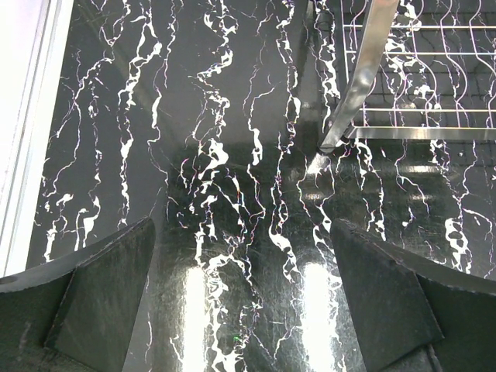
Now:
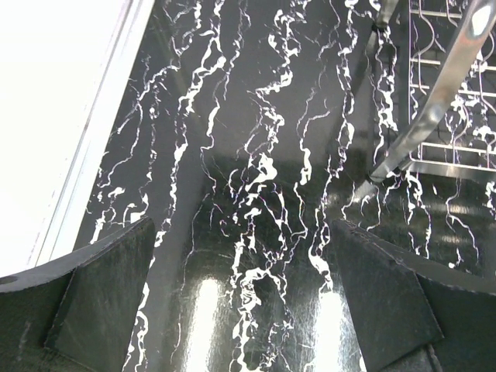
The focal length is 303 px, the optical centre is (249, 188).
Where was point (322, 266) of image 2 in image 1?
[284, 244]
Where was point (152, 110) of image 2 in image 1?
[90, 108]
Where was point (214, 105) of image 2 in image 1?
[155, 94]
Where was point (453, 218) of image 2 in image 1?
[403, 178]
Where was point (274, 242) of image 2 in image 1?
[234, 226]
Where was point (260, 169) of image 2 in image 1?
[211, 155]
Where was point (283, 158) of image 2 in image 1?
[232, 141]
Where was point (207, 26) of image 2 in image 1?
[137, 11]
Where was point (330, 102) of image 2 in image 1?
[274, 78]
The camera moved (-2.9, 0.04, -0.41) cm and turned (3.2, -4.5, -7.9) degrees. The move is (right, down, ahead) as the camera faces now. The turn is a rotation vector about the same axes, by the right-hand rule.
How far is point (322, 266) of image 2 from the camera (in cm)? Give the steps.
Match in image 1: (284, 244)
Lens distortion: small
Without the rotation = (284, 244) rotated by (-3.2, 4.5, 7.9) degrees = (299, 268)
Shift in x = 299 − 322 = -23 px
Pixels from centre = 299 − 249 = 50 px
Depth = (focal length × move right − pixels from centre × move ahead) / shift = (303 × (-2.9) − 50 × (-0.41)) / (-23) = (-878.7 − (-20.5)) / (-23) = -858.2 / (-23) = 37.3 cm
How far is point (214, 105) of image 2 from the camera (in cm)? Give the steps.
Match in image 1: (155, 94)
Lens distortion: small
Without the rotation = (155, 94) rotated by (-3.2, 4.5, 7.9) degrees = (194, 104)
Shift in x = 194 − 214 = -20 px
Pixels from centre = 194 − 249 = -55 px
Depth = (focal length × move right − pixels from centre × move ahead) / shift = (303 × (-2.9) − (-55) × (-0.41)) / (-20) = (-878.7 − 22.55) / (-20) = -901.25 / (-20) = 45.1 cm
